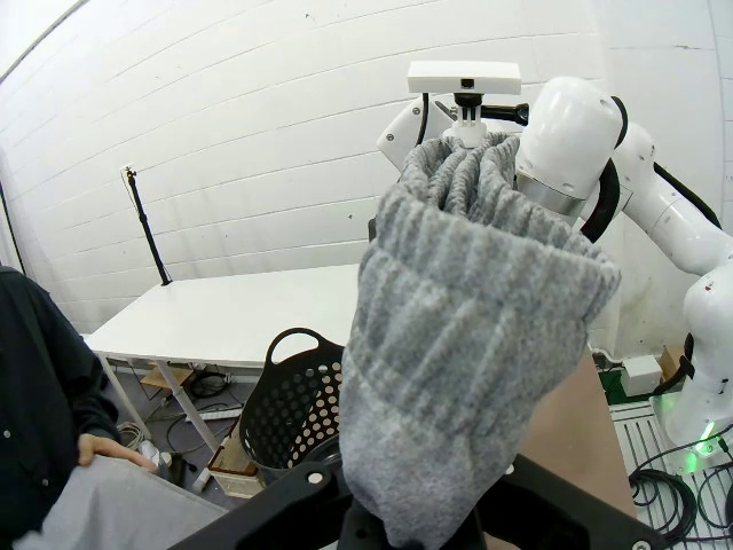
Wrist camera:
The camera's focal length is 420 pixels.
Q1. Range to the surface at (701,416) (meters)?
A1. roughly 0.58 m

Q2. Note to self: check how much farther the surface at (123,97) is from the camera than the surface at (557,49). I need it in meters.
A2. roughly 0.40 m

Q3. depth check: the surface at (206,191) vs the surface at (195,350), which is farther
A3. the surface at (206,191)

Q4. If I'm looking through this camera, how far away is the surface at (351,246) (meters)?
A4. roughly 1.81 m

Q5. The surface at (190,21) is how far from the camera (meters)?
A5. roughly 1.50 m

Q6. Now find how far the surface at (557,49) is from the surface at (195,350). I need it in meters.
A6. roughly 1.67 m

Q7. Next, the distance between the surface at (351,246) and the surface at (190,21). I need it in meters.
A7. roughly 1.30 m

